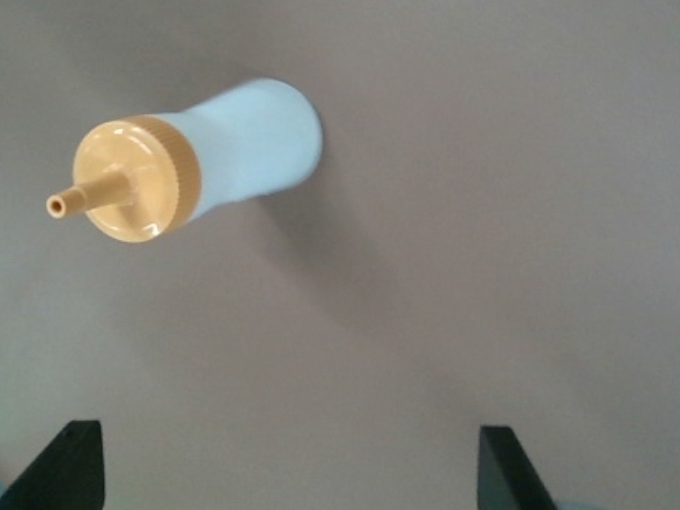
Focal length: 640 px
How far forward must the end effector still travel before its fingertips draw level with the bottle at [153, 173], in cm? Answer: 11 centimetres ahead.
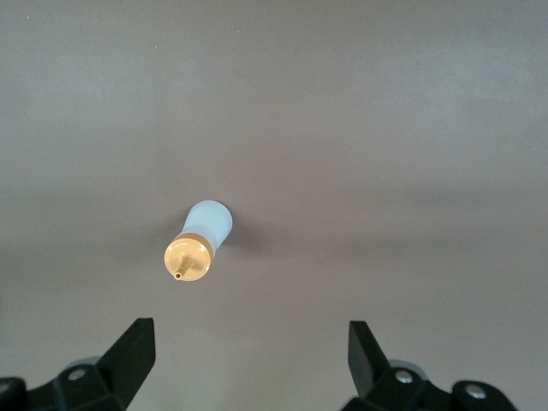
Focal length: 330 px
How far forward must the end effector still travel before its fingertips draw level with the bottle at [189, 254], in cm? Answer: 21 centimetres ahead.
